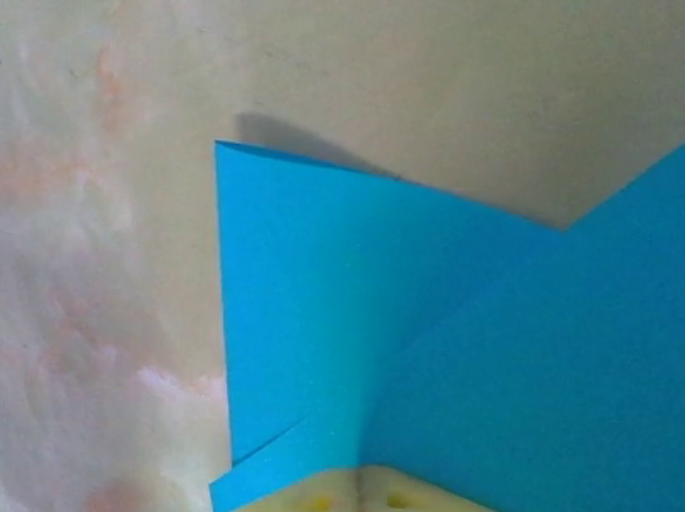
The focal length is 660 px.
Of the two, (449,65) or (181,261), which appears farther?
(181,261)

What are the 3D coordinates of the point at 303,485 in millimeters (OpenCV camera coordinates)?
(-5, 29, 85)

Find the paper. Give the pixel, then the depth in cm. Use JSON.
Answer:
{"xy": [513, 343], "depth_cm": 6.8}

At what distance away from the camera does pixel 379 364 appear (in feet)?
0.269

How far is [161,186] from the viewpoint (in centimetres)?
11.3

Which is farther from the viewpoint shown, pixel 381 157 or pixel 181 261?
pixel 181 261

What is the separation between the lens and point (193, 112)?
10.0 cm

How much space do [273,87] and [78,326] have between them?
3.83 inches

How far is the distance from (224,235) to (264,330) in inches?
0.60

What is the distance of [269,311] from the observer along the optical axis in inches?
3.76

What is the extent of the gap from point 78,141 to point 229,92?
52 mm

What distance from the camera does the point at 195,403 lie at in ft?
0.414

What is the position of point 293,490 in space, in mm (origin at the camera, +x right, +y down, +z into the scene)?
(-6, 29, 83)

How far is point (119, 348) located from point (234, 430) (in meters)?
0.045

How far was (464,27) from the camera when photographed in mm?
64

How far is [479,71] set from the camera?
65 millimetres

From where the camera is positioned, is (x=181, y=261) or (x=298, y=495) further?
(x=181, y=261)

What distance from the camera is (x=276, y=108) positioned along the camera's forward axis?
0.087m
